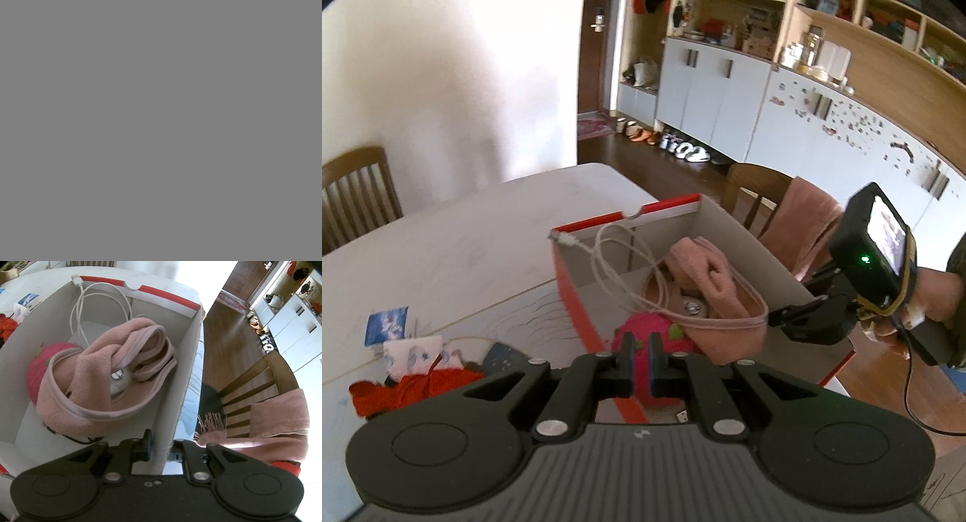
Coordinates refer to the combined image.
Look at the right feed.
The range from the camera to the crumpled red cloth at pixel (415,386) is 22 cm.
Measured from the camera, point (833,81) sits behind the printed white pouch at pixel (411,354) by 110 cm.
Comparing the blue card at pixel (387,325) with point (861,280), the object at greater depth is the blue card at pixel (387,325).
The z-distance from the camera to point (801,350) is 29 cm.
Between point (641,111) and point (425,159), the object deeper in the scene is point (641,111).
